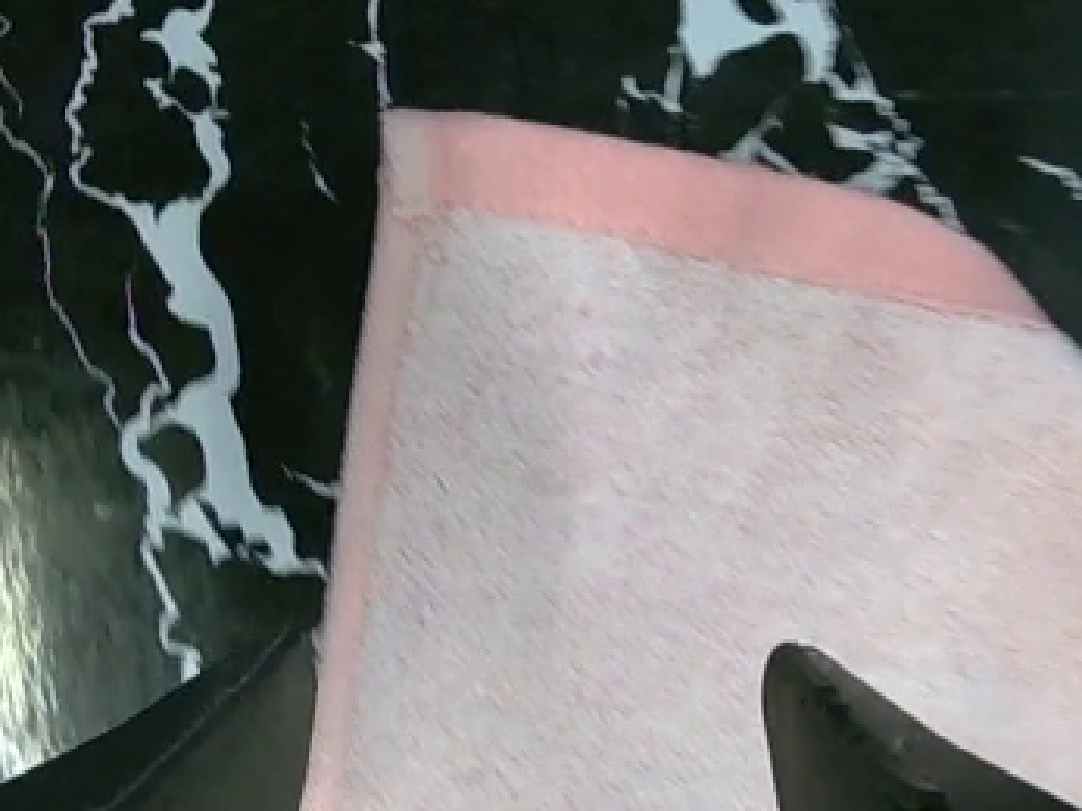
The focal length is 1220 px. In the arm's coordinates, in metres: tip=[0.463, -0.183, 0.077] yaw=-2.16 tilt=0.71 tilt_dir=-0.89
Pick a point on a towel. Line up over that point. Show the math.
Towel: pixel (696, 413)
Spot straight below the gripper: (449, 551)
Error right in the picture ~ 0.044 m
Error up in the picture ~ 0.023 m
Picture right, in the arm's axes = (cos(yaw), sin(yaw)) = (cos(-2.16), sin(-2.16)) = (-0.556, -0.831)
Picture up, in the arm's axes = (-sin(yaw), cos(yaw)) = (0.831, -0.556)
Move = error right * picture right + error up * picture up = 0.044 * (-0.556, -0.831) + 0.023 * (0.831, -0.556) = (-0.005, -0.049) m
New position = tip + move = (0.463, -0.183) + (-0.005, -0.049) = (0.458, -0.232) m
Length of the move = sqrt((-0.005)**2 + (-0.049)**2) = 0.049 m
Lined up already (within 0.02 m)? 0.049 >= 0.02, so no
